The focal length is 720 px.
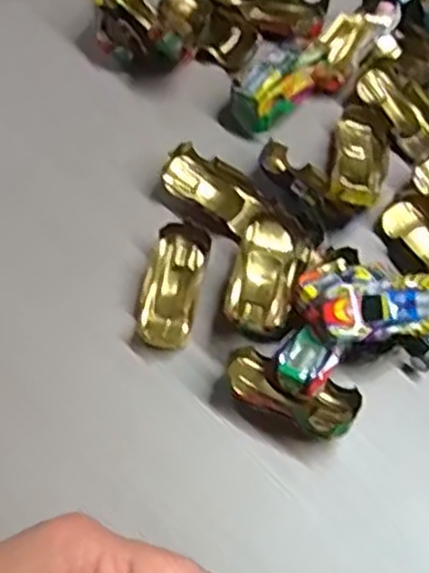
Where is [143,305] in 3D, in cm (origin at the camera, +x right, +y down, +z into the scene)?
(-3.6, 1.1, 36.5)

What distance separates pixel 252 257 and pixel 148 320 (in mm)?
61

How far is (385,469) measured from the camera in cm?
34.1

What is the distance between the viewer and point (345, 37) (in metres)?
0.461

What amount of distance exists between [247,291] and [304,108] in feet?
0.427

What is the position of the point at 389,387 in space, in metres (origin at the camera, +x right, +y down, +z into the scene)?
(0.087, 0.051, 0.360)

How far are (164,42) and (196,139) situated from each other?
0.167 ft

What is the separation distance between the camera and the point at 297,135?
16.95 inches

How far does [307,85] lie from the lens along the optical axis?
42.6cm

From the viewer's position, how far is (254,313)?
1.181ft

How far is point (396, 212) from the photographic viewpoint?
0.404m

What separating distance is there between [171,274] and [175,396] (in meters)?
0.064

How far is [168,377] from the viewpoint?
1.167 feet

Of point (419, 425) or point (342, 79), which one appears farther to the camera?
point (342, 79)

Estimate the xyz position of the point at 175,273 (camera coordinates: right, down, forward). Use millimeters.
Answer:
(-21, -5, 376)

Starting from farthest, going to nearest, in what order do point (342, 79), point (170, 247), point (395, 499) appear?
1. point (342, 79)
2. point (170, 247)
3. point (395, 499)

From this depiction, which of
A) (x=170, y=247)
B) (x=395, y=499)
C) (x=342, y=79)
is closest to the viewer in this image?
(x=395, y=499)

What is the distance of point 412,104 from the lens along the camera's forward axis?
0.450 meters

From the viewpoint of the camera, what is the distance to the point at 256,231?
376mm

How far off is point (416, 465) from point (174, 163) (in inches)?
7.83

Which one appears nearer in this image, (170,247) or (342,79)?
(170,247)

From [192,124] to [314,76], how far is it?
0.072 m

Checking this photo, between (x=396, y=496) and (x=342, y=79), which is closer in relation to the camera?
(x=396, y=496)
